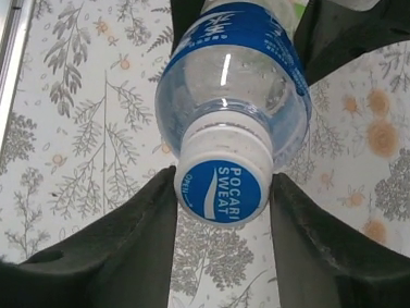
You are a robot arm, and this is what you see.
> What is the depth value of the small white round screw cap at (224, 175)? Answer in cm.
I'd say 12.6 centimetres.
